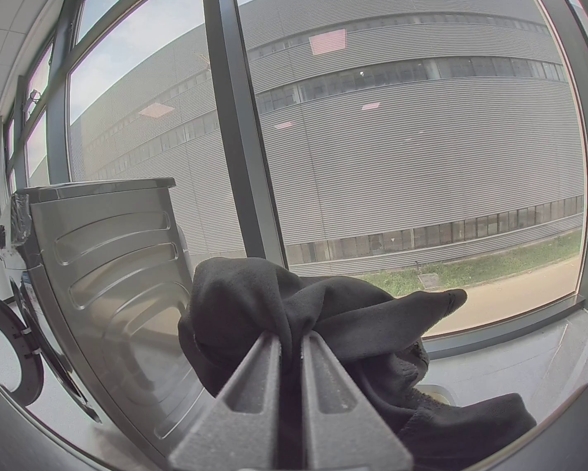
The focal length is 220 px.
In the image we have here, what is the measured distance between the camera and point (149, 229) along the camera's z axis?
45.6 centimetres

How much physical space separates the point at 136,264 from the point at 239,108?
0.514m

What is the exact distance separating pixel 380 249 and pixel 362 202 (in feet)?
0.567

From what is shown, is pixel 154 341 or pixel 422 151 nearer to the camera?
pixel 154 341

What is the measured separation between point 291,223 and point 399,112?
485 mm

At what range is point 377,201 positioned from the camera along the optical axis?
0.629 meters

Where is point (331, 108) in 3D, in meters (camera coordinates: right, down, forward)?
(0.117, -0.383, 0.584)

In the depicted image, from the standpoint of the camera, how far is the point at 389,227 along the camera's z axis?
64.9cm

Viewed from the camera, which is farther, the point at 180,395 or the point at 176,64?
the point at 176,64

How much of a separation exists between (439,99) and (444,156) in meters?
0.184

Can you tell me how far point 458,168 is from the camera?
55.3cm

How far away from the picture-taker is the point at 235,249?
0.760 m

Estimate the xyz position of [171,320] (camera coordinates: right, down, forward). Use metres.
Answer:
(-0.307, 0.222, 0.484)

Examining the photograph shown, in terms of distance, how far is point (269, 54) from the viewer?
584 mm

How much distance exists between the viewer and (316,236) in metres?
0.703

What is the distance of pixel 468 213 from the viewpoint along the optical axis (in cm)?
58.9

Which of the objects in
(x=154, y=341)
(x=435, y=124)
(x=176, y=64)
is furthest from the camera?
(x=176, y=64)
